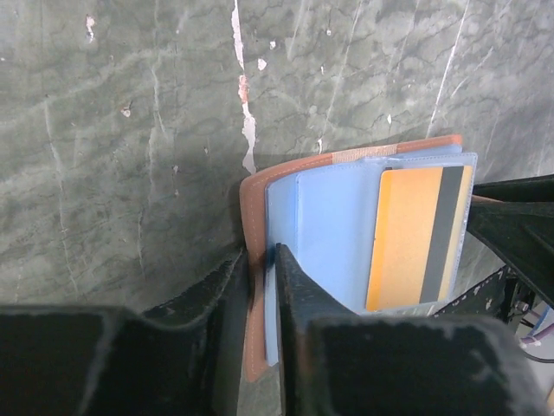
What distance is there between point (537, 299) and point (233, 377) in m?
0.414

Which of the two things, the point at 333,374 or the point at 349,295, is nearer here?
the point at 333,374

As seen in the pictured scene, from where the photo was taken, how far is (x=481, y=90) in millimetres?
217

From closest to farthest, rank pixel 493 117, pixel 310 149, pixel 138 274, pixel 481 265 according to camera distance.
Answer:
pixel 138 274
pixel 310 149
pixel 493 117
pixel 481 265

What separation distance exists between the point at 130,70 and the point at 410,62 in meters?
0.139

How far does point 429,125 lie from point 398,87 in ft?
0.125

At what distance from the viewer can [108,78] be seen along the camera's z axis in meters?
0.105

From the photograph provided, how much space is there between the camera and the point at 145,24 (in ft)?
0.348

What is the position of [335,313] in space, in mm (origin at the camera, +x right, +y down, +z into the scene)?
(13, 23, 76)

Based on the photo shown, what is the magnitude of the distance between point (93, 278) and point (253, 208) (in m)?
0.066

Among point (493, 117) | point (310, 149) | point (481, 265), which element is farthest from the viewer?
point (481, 265)

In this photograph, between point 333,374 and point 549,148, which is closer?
point 333,374

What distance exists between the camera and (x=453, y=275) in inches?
7.94

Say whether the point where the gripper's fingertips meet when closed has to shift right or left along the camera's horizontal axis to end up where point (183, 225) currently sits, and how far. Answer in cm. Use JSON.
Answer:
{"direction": "left", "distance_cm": 3.8}

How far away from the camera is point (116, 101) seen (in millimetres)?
108

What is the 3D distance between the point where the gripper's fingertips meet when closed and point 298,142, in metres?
0.050

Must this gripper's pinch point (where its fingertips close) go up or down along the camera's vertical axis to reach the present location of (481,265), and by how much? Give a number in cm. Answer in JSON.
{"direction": "down", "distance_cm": 3.0}

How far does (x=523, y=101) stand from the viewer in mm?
251

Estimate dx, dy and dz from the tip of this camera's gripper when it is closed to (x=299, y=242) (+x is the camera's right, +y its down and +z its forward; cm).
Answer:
(1.0, -0.4, 1.2)

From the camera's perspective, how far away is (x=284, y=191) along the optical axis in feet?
0.489

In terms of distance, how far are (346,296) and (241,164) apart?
0.318ft

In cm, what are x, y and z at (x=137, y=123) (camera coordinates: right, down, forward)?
(-4.7, -2.9, 11.3)

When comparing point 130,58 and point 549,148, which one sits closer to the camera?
point 130,58

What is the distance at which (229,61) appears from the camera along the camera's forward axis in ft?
0.407

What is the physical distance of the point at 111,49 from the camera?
0.339 feet

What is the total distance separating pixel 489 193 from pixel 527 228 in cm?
3.9

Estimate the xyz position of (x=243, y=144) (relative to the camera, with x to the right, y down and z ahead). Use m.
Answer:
(-0.013, -0.027, 0.137)
